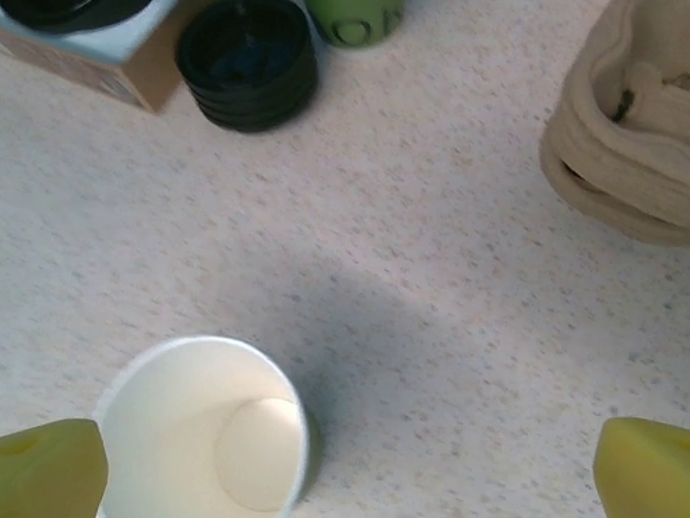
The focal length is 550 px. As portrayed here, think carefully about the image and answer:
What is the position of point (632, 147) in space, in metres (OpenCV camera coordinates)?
(0.121, -0.047, 0.230)

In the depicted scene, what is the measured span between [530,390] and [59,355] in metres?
0.292

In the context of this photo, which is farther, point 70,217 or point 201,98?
point 70,217

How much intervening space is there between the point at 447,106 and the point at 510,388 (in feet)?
0.627

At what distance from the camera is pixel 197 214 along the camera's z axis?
374 mm

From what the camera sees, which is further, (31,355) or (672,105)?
(31,355)

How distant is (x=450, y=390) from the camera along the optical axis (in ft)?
1.015

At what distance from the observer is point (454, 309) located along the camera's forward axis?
0.325 meters

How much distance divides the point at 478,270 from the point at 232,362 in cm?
15.9

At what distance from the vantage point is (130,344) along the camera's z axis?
349mm

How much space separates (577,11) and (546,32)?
2.8 centimetres

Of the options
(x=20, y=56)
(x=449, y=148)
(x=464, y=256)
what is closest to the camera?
(x=464, y=256)

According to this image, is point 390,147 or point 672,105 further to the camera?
point 390,147

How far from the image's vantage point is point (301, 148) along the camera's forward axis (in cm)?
38.1

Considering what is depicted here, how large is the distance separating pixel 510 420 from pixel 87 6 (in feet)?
0.945

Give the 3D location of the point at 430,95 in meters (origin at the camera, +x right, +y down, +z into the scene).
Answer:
(0.060, -0.114, 0.379)

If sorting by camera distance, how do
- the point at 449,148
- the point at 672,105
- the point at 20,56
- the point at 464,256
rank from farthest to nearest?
the point at 20,56 → the point at 449,148 → the point at 464,256 → the point at 672,105

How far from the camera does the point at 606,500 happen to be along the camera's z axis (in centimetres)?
9.2

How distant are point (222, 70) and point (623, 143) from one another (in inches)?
9.87

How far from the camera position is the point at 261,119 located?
0.357 metres

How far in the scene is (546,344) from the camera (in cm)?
31.0

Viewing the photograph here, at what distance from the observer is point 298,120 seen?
0.389 metres

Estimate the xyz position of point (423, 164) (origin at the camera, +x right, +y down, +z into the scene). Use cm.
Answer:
(5.2, -6.3, 36.1)
